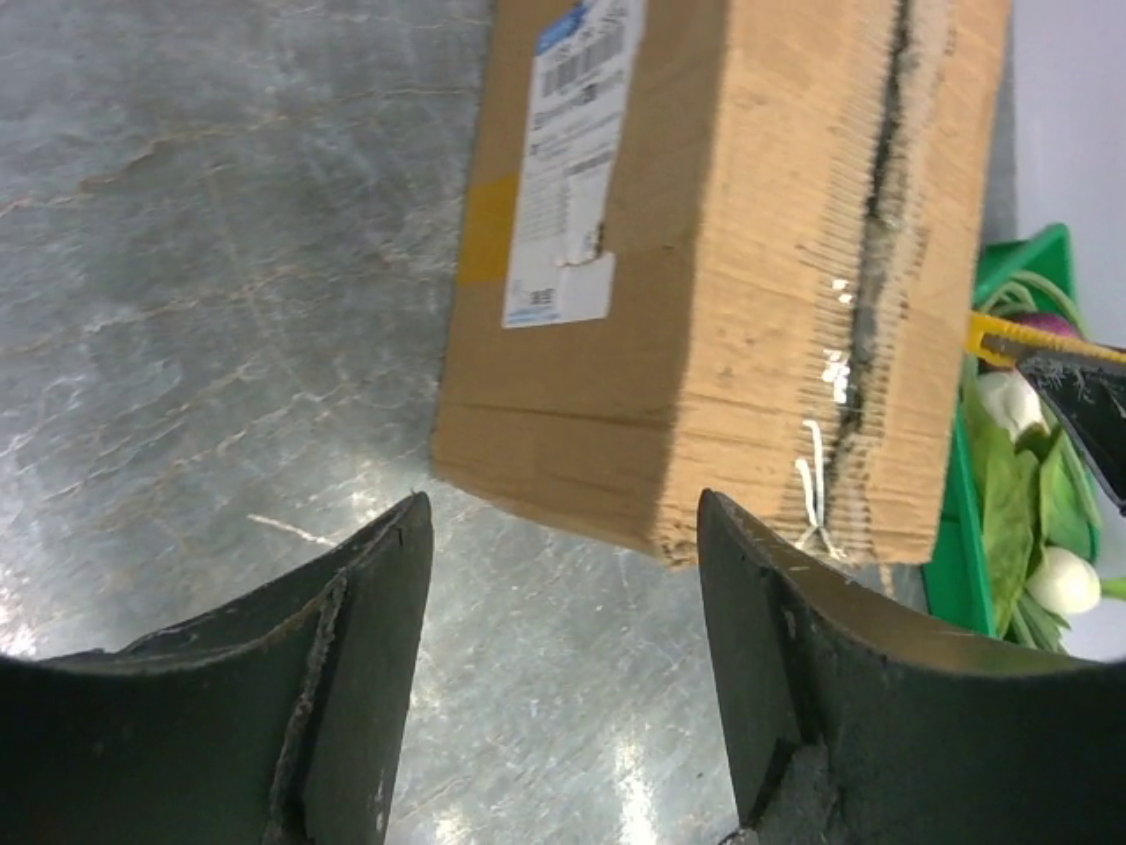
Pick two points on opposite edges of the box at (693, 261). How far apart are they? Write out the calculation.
True size ≈ 22.5 cm
Endpoints: (464, 230), (967, 300)
Size in the image = √((967 − 464)² + (300 − 230)²) = 508 px
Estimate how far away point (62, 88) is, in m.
0.248
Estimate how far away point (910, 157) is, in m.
0.244
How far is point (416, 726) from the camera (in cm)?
34.9
